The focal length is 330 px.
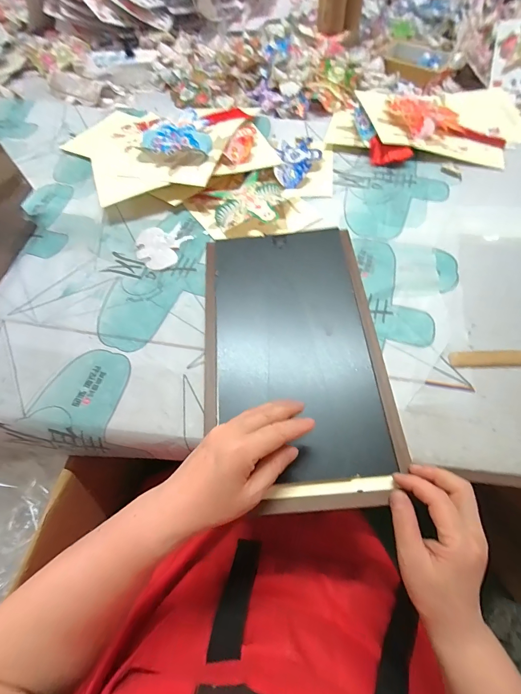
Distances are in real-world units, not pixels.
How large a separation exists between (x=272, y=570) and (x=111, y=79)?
109.7 cm

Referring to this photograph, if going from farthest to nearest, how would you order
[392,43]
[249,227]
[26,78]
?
1. [26,78]
2. [392,43]
3. [249,227]

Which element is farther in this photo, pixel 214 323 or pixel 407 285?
pixel 407 285

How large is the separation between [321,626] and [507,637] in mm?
733

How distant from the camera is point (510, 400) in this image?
0.383 metres

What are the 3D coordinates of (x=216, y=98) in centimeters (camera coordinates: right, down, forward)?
(-10.0, -57.0, 75.9)

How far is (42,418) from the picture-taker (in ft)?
1.353

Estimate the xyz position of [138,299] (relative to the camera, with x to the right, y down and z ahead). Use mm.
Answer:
(-181, -71, 493)

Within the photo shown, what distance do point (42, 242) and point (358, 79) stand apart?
0.730 m

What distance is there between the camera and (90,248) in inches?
21.46

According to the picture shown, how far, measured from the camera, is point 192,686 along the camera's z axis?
0.231 metres

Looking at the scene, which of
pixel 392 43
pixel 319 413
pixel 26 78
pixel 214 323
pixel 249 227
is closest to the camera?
pixel 319 413

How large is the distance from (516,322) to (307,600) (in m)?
0.426

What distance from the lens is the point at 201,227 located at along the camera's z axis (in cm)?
55.9

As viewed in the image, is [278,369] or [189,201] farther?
[189,201]

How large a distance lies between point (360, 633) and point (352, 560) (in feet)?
0.242

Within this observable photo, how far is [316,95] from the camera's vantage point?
0.698 meters

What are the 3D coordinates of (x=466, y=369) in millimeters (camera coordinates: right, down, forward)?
(251, 28, 403)

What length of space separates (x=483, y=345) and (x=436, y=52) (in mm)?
779

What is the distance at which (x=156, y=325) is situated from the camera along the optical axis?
0.465 meters

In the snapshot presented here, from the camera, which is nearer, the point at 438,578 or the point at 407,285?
the point at 438,578

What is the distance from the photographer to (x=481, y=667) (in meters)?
0.244

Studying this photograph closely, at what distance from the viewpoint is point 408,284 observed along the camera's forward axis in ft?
1.544
